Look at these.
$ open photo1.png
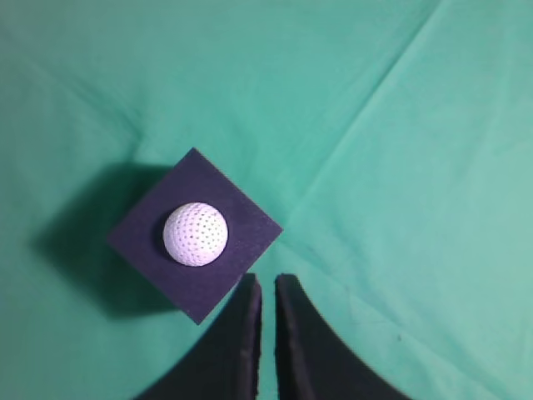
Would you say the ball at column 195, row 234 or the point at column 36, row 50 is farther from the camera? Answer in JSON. {"result": "point at column 36, row 50"}
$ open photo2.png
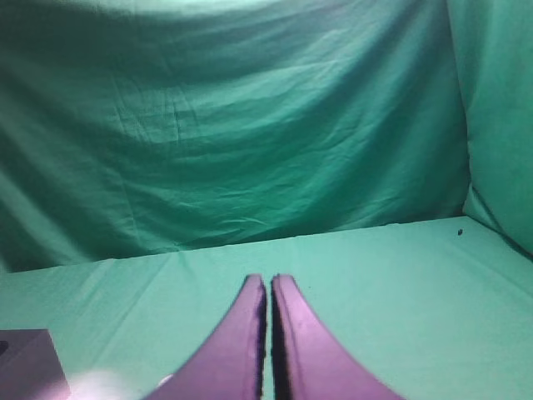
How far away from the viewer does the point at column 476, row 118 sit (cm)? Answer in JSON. {"result_cm": 59.3}
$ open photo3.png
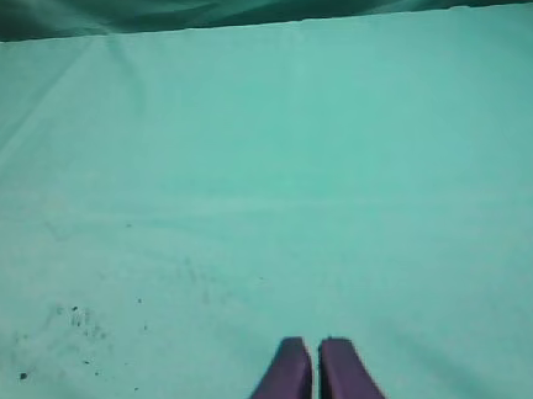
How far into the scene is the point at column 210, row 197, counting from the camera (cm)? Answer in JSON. {"result_cm": 40.8}
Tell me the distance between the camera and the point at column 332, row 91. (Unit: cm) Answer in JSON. {"result_cm": 50.9}
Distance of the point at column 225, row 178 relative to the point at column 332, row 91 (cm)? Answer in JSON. {"result_cm": 14.3}
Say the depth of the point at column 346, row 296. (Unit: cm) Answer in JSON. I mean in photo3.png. {"result_cm": 31.6}
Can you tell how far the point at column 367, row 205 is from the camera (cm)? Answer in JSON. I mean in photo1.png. {"result_cm": 36.5}
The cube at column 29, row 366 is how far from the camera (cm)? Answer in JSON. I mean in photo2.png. {"result_cm": 38.2}
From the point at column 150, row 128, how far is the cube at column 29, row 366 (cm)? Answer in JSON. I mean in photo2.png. {"result_cm": 39.6}
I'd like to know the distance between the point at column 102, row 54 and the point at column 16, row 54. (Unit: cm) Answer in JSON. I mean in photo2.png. {"result_cm": 14.2}
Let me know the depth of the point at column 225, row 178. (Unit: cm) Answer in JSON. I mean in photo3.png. {"result_cm": 42.3}
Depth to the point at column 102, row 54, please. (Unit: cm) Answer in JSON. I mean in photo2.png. {"result_cm": 64.1}
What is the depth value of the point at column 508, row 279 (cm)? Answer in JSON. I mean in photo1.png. {"result_cm": 36.4}
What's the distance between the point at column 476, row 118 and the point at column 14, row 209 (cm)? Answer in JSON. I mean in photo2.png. {"result_cm": 79.1}
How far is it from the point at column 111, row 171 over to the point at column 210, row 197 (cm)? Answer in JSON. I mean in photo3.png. {"result_cm": 9.1}
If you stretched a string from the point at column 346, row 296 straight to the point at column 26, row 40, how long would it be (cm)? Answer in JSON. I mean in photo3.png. {"result_cm": 57.7}
